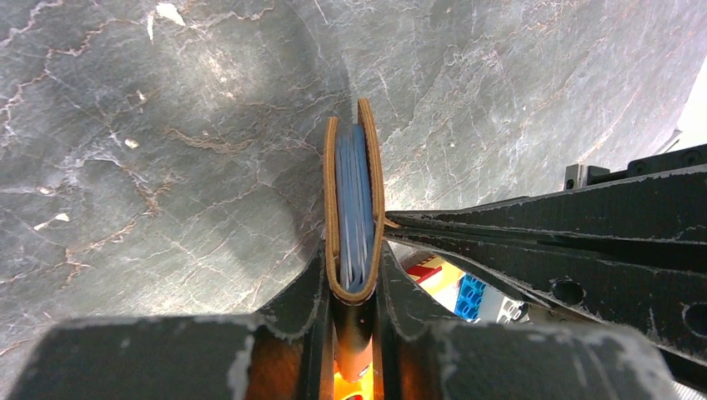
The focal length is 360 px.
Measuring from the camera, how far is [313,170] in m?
0.164

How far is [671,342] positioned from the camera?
0.299 ft

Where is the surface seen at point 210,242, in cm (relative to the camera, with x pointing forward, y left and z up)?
(14.9, 6.1, -1.7)

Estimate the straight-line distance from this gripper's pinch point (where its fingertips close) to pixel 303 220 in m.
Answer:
0.036

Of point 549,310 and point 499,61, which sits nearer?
point 549,310

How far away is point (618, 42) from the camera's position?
0.290 metres

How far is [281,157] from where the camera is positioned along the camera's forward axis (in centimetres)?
15.1

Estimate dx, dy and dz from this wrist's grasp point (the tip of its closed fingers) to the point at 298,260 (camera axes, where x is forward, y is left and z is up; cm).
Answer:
(3.4, 2.9, -1.2)

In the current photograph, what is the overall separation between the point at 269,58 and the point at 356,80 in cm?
4.1

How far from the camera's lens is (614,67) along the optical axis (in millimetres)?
306

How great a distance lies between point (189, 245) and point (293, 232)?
47 millimetres

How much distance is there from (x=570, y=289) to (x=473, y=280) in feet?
0.552

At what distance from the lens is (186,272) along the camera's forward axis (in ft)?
0.485

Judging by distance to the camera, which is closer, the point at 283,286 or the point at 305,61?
the point at 305,61

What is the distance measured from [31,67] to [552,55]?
0.878 feet

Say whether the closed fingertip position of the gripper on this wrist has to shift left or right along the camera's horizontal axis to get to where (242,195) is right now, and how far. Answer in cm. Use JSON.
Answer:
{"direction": "left", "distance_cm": 4.6}

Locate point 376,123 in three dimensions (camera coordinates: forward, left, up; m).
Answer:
(0.174, -0.008, 0.037)

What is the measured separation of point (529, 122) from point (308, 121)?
7.25 inches

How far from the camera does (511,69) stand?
21.9 centimetres

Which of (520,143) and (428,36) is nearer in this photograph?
(428,36)

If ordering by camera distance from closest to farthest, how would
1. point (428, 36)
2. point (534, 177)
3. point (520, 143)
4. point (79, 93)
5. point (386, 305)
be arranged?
point (386, 305)
point (79, 93)
point (428, 36)
point (520, 143)
point (534, 177)

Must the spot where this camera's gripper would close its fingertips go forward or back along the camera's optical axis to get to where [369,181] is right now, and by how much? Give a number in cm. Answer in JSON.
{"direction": "back", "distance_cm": 3.2}

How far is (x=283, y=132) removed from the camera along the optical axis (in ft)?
0.480

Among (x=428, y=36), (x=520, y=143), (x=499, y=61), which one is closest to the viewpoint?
(x=428, y=36)

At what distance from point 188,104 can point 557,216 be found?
12.9 centimetres

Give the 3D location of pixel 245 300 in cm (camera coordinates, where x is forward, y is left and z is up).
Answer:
(17.4, 5.5, -4.8)

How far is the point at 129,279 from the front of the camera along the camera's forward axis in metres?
0.135
